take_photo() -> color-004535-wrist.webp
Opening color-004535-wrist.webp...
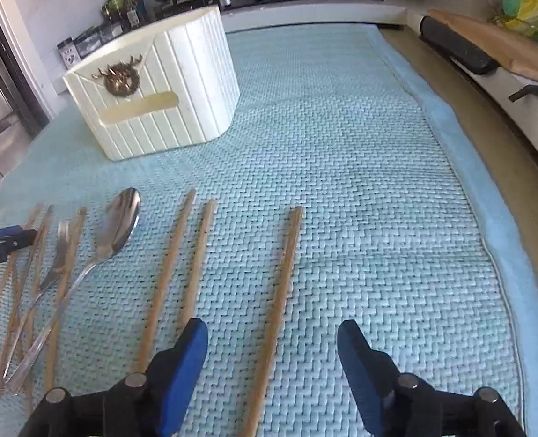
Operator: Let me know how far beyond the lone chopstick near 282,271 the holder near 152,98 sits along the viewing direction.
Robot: 6.4cm
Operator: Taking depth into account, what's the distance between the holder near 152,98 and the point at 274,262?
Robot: 18.9cm
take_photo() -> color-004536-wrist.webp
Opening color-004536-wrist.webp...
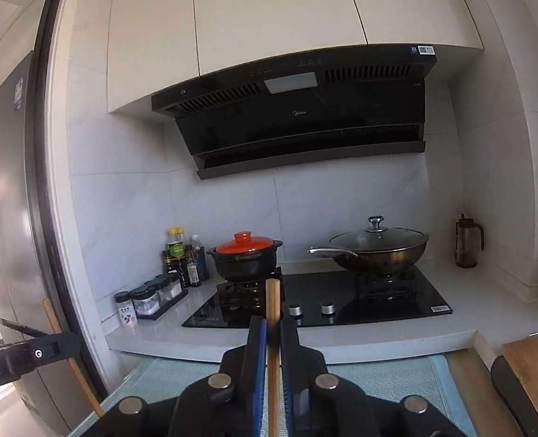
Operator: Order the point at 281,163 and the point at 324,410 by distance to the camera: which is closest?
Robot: the point at 324,410
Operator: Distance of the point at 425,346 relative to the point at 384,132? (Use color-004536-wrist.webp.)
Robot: 71.4cm
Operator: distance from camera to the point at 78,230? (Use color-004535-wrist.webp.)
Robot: 23.6cm
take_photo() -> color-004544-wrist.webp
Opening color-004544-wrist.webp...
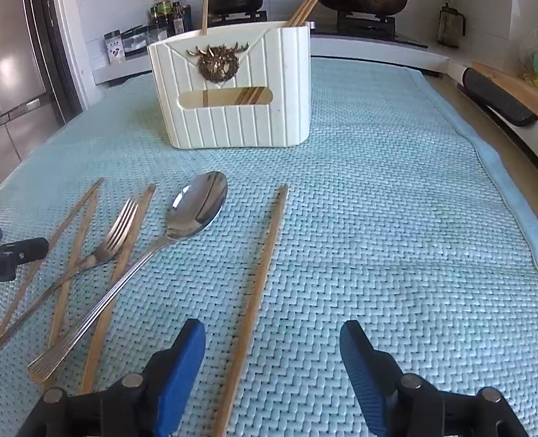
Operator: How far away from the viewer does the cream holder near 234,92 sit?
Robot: 25.4cm
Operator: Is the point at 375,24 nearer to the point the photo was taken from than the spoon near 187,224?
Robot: no
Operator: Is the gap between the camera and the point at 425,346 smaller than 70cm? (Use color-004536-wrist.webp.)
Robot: yes
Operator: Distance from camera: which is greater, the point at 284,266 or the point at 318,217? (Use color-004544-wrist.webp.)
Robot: the point at 318,217
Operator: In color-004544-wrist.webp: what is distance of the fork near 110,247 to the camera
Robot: 19.7cm
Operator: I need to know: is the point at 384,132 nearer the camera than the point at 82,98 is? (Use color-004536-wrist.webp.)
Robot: no
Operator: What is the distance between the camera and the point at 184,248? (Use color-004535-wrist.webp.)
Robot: 20.0cm
